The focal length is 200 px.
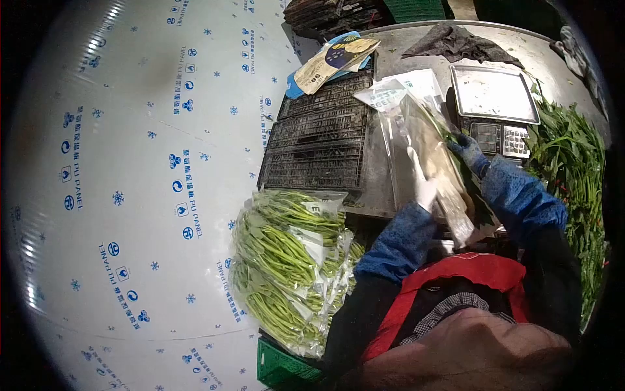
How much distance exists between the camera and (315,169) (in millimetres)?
864

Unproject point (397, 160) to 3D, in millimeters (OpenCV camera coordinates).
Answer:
(318, -129, 691)

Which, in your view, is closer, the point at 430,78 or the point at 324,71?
the point at 430,78

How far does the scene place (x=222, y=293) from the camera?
33.51 inches

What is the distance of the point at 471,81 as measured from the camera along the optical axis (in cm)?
46.6

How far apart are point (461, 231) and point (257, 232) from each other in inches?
28.12

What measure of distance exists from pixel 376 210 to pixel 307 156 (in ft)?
1.335

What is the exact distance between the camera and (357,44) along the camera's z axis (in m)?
0.898

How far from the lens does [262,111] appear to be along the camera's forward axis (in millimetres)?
1110

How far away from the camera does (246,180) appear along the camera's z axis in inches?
40.35

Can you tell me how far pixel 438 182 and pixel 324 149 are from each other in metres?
0.532

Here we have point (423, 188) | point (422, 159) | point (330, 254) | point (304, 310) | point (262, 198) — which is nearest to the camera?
point (423, 188)

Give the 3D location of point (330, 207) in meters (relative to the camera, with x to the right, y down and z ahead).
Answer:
(0.066, 0.043, 0.734)

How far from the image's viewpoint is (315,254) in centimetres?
69.5

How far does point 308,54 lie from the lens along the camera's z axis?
1478mm

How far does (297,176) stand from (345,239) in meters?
0.362

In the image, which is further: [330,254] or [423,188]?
[330,254]

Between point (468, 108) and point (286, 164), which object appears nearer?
point (468, 108)

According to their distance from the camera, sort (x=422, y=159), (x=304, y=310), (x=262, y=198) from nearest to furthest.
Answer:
(x=422, y=159)
(x=304, y=310)
(x=262, y=198)

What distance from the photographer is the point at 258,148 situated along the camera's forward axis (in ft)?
3.549

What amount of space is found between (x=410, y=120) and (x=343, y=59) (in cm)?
64.7

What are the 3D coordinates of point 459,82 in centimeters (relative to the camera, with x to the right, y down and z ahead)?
(52.9, -40.3, 48.5)

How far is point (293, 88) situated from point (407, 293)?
1202 millimetres
